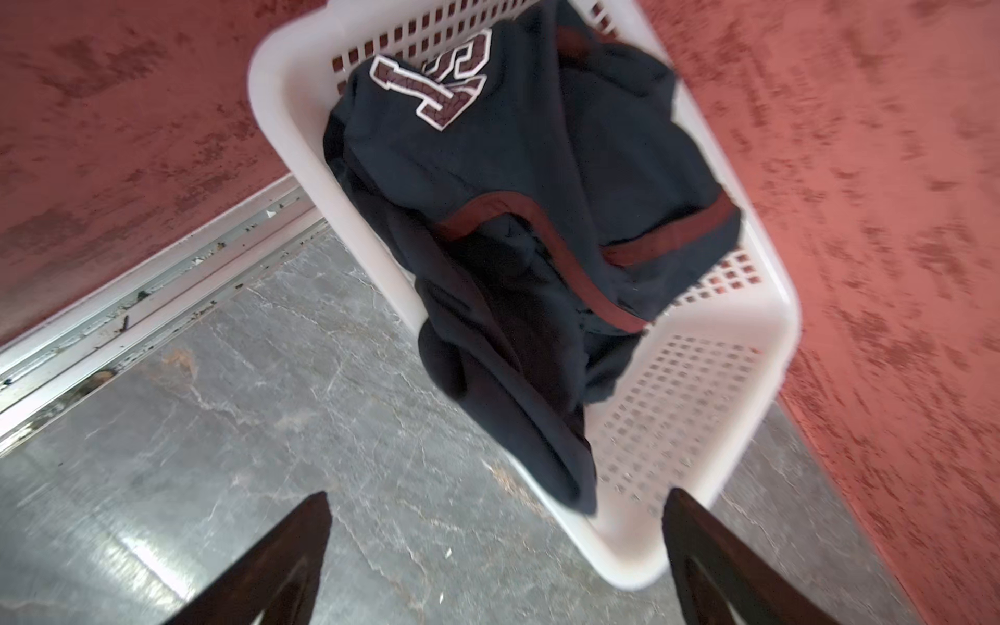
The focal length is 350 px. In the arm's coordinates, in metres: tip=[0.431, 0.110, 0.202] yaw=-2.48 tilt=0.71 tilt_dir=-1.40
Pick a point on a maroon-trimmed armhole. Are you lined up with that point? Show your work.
Maroon-trimmed armhole: pixel (668, 237)
Where the gripper would land if lowered straight down: (399, 416)
Offset right in the image ≈ 0.178 m
Offset up in the image ≈ 0.123 m
Image right, in the arm's axes = (cos(yaw), sin(yaw)) = (cos(-2.48), sin(-2.48)) = (-0.789, -0.614)
Image up, in the arm's axes = (-sin(yaw), cos(yaw)) = (0.614, -0.789)
Move = offset right × image right + offset up × image up = 0.178 × (-0.789, -0.614) + 0.123 × (0.614, -0.789) = (-0.065, -0.206) m
Goal = tip + move = (0.431, 0.110) + (-0.065, -0.206) = (0.366, -0.096) m
Length of the move = √((-0.065)² + (-0.206)²) = 0.216 m
Lined up (within 0.02 m)? 0.216 ≥ 0.02, so no
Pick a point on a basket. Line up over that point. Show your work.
Basket: pixel (672, 430)
Where the gripper would land if lowered straight down: (399, 416)
Offset right in the image ≈ 0.195 m
Offset up in the image ≈ -0.013 m
Image right, in the arm's axes = (cos(yaw), sin(yaw)) = (cos(-2.48), sin(-2.48)) = (-0.789, -0.614)
Image up, in the arm's axes = (-sin(yaw), cos(yaw)) = (0.614, -0.789)
Move = offset right × image right + offset up × image up = 0.195 × (-0.789, -0.614) + (-0.013) × (0.614, -0.789) = (-0.162, -0.109) m
Goal = tip + move = (0.431, 0.110) + (-0.162, -0.109) = (0.269, 0.001) m
Length of the move = √((-0.162)² + (-0.109)²) = 0.195 m
Already lined up (within 0.02 m)? 0.195 ≥ 0.02, so no
